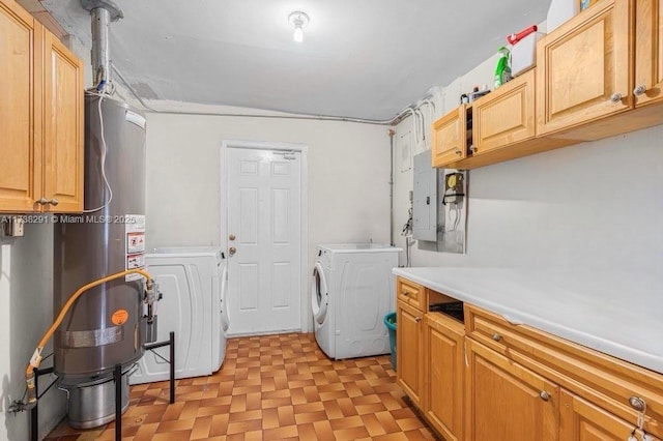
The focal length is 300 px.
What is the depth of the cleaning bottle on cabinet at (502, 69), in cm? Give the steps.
Opposite edges: (501, 46), (501, 85)
Real size ≈ 21.3 cm
Size in pixels = 85 - 46 = 39 px
Depth = focal length × real size / size in pixels = 300 × 21.3 / 39 = 163.8 cm
